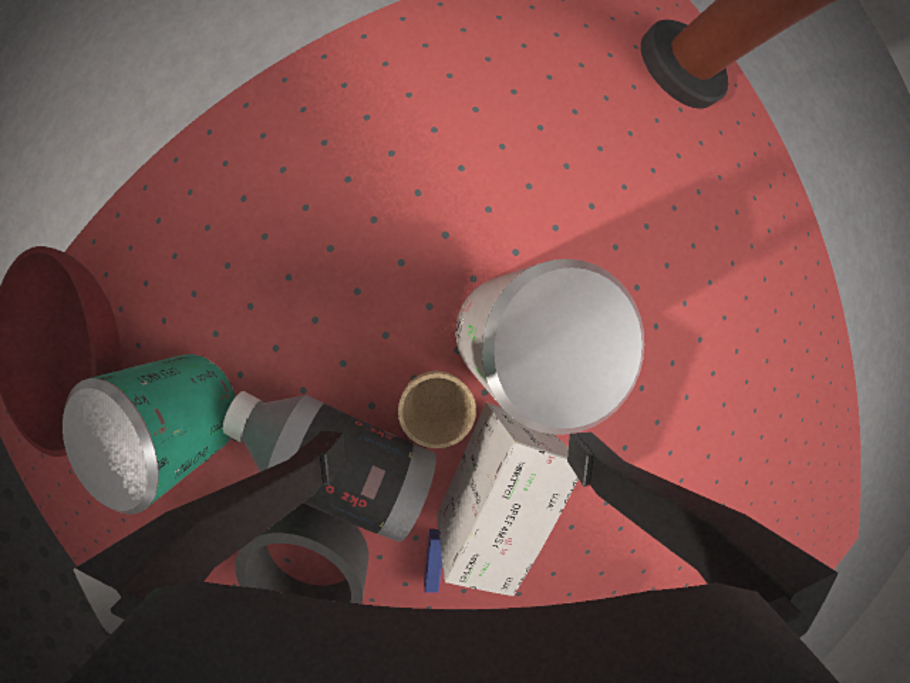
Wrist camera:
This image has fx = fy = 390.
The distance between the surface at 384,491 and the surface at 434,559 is 3.8 inches.
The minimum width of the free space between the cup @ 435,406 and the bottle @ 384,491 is 0.2 inches.
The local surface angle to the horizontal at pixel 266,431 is 42°.
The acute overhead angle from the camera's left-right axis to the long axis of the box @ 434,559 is 84°.
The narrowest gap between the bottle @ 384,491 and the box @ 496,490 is 0.9 inches.
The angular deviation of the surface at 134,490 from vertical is 90°.
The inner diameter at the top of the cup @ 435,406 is 1.6 inches.
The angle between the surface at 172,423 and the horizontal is 90°.
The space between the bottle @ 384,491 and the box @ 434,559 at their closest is 1.1 inches.
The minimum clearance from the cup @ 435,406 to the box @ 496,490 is 0.4 inches.
